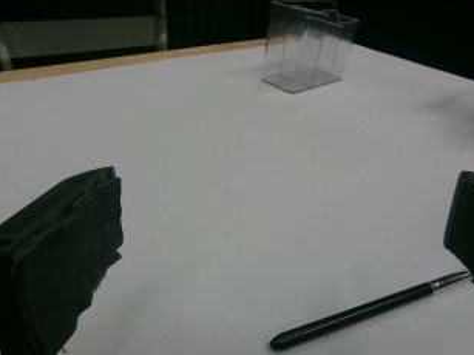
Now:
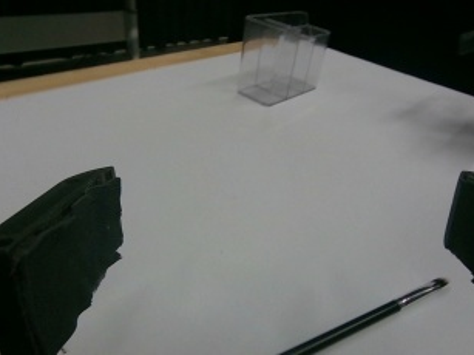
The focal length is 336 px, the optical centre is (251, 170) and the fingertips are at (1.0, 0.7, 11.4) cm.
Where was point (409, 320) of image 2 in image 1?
[443, 305]
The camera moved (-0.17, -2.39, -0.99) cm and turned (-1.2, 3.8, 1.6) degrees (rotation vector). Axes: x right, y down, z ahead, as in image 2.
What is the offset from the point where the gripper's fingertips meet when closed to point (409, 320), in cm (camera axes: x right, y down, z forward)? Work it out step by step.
Same point in image 1: (443, 305)
Lens distortion: small
With the camera's turn undone = (443, 305) rotated by (1.2, -3.8, -1.6) degrees = (417, 288)
Parallax in y = 288 − 320 = -32 px
Pixels from centre = 288 − 170 = 118 px
Depth = (focal length × move down − pixels from centre × move ahead) ÷ parallax = (336 × (-2.39) − 118 × (-0.99)) ÷ (-32) = (-803.04 − (-116.82)) ÷ (-32) = -686.22 ÷ (-32) = 21.4 cm
Right of the camera ≈ 10.2 cm
Down from the camera ≈ 9.7 cm
Offset = (right, down, depth) − fingertips = (10.2, 9.7, 21.4) − (1.0, 0.7, 11.4) = (9.2, 9.0, 10.0) cm
Between the fingers? no
